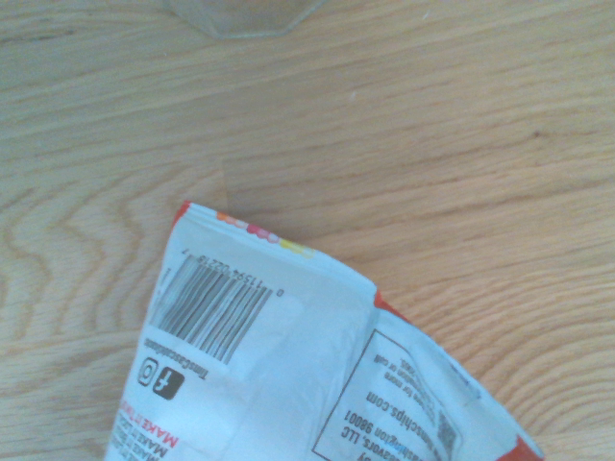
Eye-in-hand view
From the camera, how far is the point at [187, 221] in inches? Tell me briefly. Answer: Maybe 7 in.
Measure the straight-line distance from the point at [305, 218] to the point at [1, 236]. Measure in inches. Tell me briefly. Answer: About 4 in apart.
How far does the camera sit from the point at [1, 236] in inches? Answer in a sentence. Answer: The depth is 8 in.
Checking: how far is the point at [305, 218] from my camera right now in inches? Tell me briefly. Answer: About 8 in.
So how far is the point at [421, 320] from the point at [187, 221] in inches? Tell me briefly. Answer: Roughly 3 in.
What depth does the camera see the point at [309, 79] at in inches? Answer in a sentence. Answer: Its depth is about 8 in.
